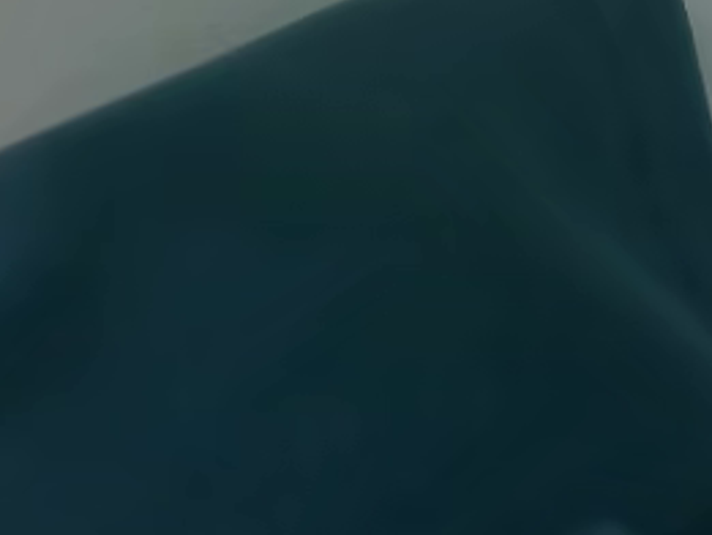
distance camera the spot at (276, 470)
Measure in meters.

0.26 meters

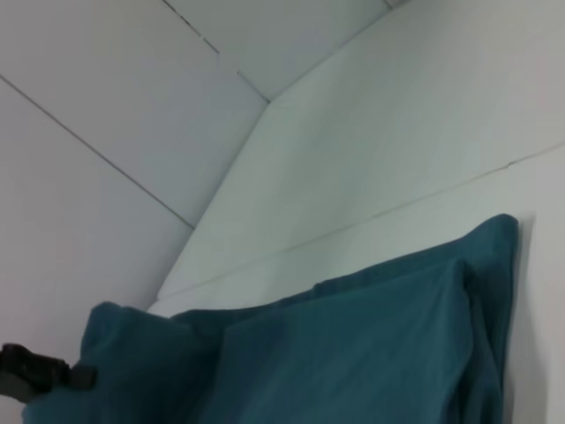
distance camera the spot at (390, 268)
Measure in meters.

0.47 meters

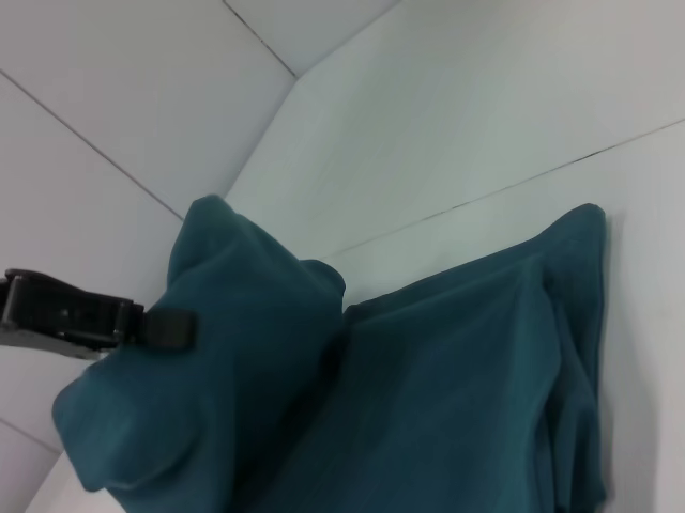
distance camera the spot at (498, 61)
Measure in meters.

0.65 meters

